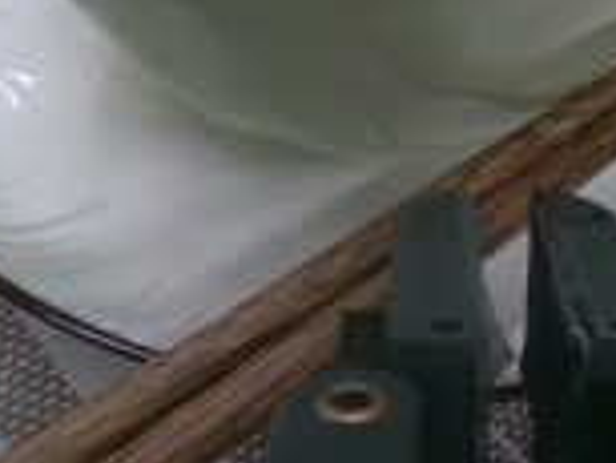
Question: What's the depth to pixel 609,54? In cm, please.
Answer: 12 cm

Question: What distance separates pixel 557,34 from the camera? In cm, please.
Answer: 10 cm

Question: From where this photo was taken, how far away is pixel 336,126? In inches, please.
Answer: 5 in

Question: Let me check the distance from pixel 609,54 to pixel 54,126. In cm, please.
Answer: 10 cm

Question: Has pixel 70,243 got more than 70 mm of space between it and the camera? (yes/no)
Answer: Yes

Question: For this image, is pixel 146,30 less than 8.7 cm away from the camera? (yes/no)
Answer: No

